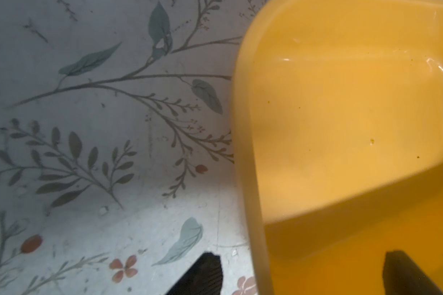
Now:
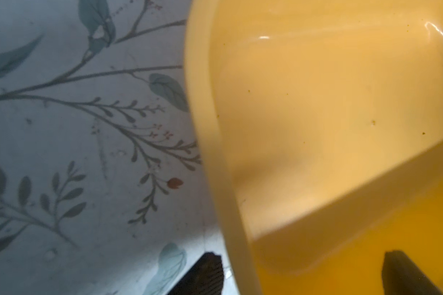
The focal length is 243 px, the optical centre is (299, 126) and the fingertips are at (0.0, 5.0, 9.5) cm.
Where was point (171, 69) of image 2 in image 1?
[210, 77]
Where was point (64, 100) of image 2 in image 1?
[129, 93]
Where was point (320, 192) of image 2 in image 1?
[320, 195]
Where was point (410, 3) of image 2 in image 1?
[413, 42]
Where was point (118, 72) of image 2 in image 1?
[170, 75]
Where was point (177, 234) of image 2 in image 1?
[198, 211]
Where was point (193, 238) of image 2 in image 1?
[210, 217]
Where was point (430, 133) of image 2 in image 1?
[424, 157]
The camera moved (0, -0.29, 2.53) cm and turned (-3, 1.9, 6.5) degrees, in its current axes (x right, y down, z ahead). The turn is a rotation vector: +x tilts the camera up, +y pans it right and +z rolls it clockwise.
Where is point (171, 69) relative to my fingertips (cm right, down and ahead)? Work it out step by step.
Match in image 1: (210, 77)
Lens distortion: small
Without the rotation = (210, 77) rotated by (3, -1.9, -6.5) degrees = (194, 74)
Shift in x = 194 − 171 = 23 px
Pixels from centre = 194 − 299 = -105 px
Depth = (focal length × move right − pixels from centre × move ahead) ÷ shift = (243 × 0 − (-105) × 2.53) ÷ 23 = (0 − (-265.65)) ÷ 23 = 265.65 ÷ 23 = 11.5 cm
Right of the camera = (x − centre x) × depth ÷ focal length = (171 − 299) × 11.5 ÷ 243 = -6.1 cm
Down from the camera = (y − centre y) × depth ÷ focal length = (69 − 126) × 11.5 ÷ 243 = -2.7 cm
Offset = (right, down, depth) − fingertips = (-6.1, -2.7, 11.5) − (0.0, 5.0, 9.5) = (-6.1, -7.7, 2.0) cm
Is that point where the fingertips would close? no
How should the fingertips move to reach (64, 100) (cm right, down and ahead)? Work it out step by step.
Match in image 1: (129, 93)
Lens distortion: small
Without the rotation = (129, 93) rotated by (3, -1.9, -6.5) degrees = (112, 100)
Shift in x = 112 − 64 = 48 px
Pixels from centre = 112 − 299 = -187 px
Depth = (focal length × move right − pixels from centre × move ahead) ÷ shift = (243 × 0 − (-187) × 2.53) ÷ 48 = (0 − (-473.11)) ÷ 48 = 473.11 ÷ 48 = 9.9 cm
Right of the camera = (x − centre x) × depth ÷ focal length = (64 − 299) × 9.9 ÷ 243 = -9.6 cm
Down from the camera = (y − centre y) × depth ÷ focal length = (100 − 126) × 9.9 ÷ 243 = -1.1 cm
Offset = (right, down, depth) − fingertips = (-9.6, -1.1, 9.9) − (0.0, 5.0, 9.5) = (-9.6, -6.1, 0.4) cm
Is that point where the fingertips would close? no
